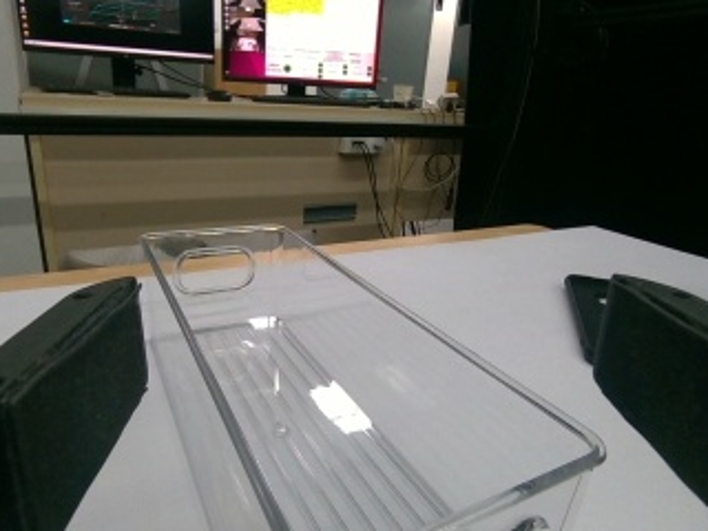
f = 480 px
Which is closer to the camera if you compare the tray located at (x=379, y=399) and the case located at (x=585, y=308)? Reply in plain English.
The tray sits closer.
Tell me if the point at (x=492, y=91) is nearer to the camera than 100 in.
Yes.
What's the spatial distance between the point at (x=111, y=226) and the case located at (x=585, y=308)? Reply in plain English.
Close to 52.0 in.
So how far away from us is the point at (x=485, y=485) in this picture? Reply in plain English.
It's roughly 7.3 in from the lens.
